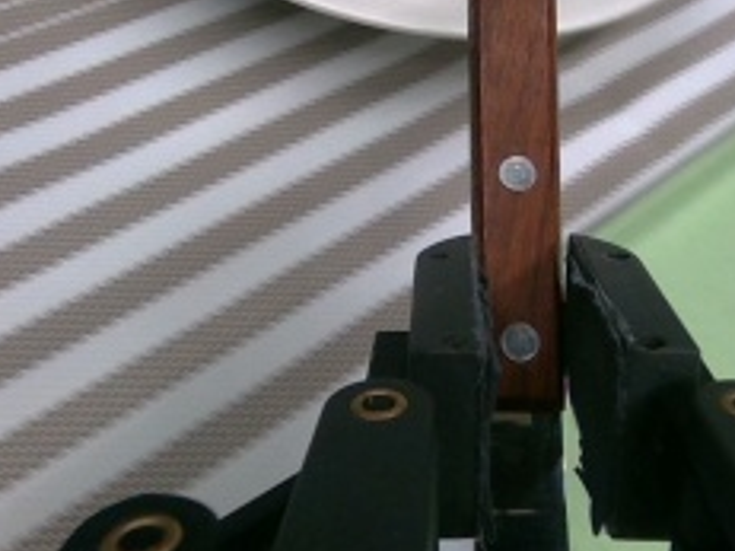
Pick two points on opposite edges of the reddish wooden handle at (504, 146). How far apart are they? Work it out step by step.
Actual size ≈ 1.2 cm
Edges: (471, 147), (557, 146)
Size in pixels = √((557 - 471)² + (147 - 146)²) = 86 px
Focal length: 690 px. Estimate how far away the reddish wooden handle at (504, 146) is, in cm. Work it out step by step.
Depth = focal length × actual size / size in pixels = 690 × 1.2 / 86 = 9.6 cm
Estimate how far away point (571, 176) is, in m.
0.215
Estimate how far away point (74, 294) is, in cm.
17.1
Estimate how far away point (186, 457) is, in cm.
15.8
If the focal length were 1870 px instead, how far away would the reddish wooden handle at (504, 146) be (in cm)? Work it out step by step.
Depth = focal length × actual size / size in pixels = 1870 × 1.2 / 86 = 26.1 cm
